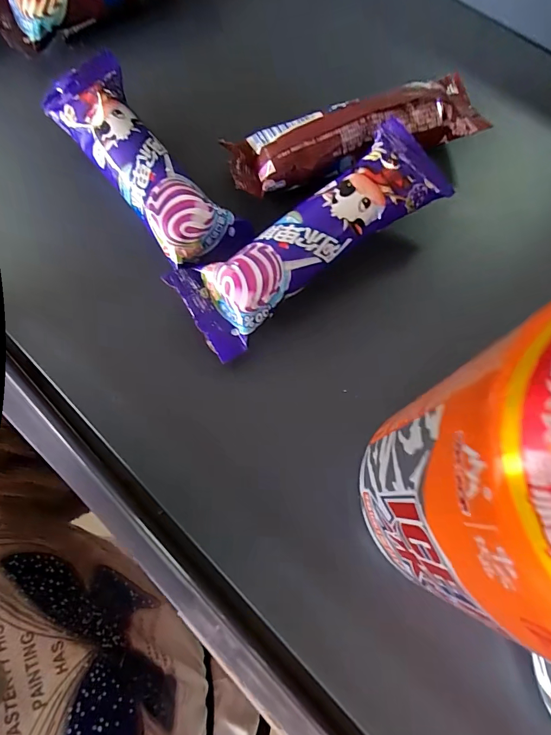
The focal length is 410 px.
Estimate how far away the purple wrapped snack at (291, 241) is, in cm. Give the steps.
Opposite edges: (197, 326), (434, 160)
Real span ≈ 11.4 cm
Apparent span = sqrt((434 - 197)^2 + (326 - 160)^2) = 289 px
Depth = focal length * real span / apparent span = 410 * 11.4 / 289 = 16.2 cm
